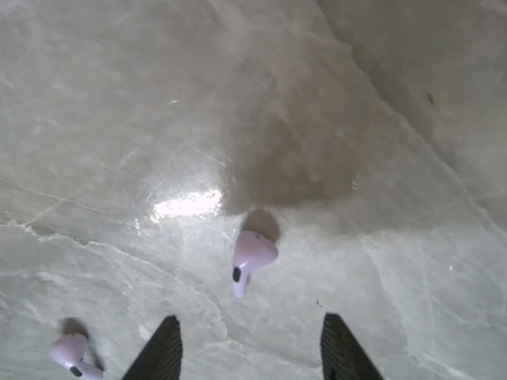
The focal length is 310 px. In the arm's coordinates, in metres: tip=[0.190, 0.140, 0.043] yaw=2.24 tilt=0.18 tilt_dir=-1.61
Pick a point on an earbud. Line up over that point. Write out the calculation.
Earbud: pixel (68, 349)
Spot straight below the gripper: (258, 267)
Gap right in the image ≈ -0.089 m
Gap up in the image ≈ -0.053 m
Image right, in the arm's axes = (cos(yaw), sin(yaw)) = (cos(2.24), sin(2.24)) = (-0.620, 0.784)
Image up, in the arm's axes = (-sin(yaw), cos(yaw)) = (-0.784, -0.620)
Move = gap right · image right + gap up · image up = -0.089 · (-0.620, 0.784) + (-0.053) · (-0.784, -0.620) = (0.097, -0.037) m
Goal = tip + move = (0.190, 0.140) + (0.097, -0.037) = (0.287, 0.103) m
Length of the move = √(0.097² + (-0.037)²) = 0.104 m
Lined up already (within 0.02 m)? 0.104 ≥ 0.02, so no
